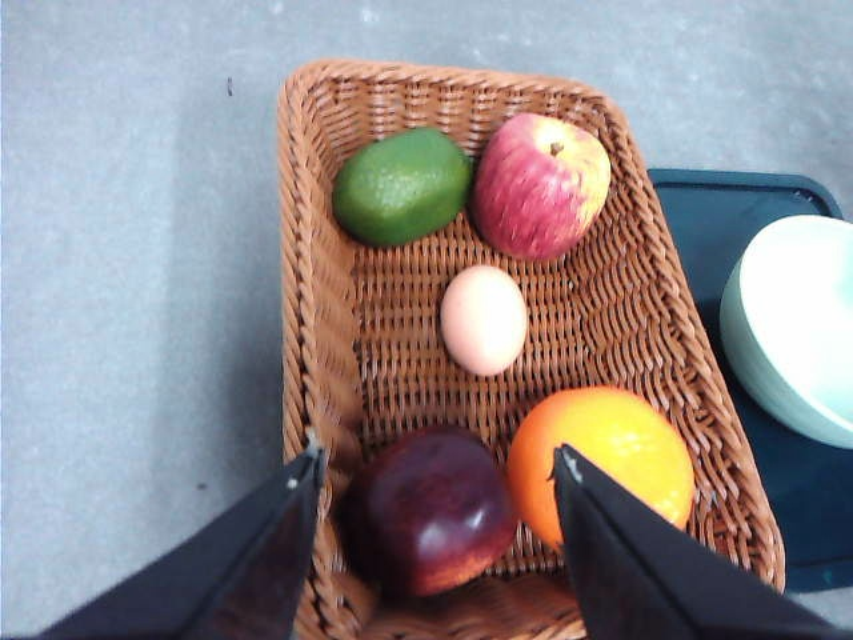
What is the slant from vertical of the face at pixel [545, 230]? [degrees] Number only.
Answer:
11
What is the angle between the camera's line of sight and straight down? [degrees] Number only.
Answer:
30
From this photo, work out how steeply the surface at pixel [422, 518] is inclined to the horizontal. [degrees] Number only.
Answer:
17
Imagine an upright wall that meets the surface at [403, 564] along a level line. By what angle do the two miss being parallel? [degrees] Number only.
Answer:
39
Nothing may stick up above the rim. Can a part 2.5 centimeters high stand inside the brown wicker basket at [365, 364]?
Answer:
yes
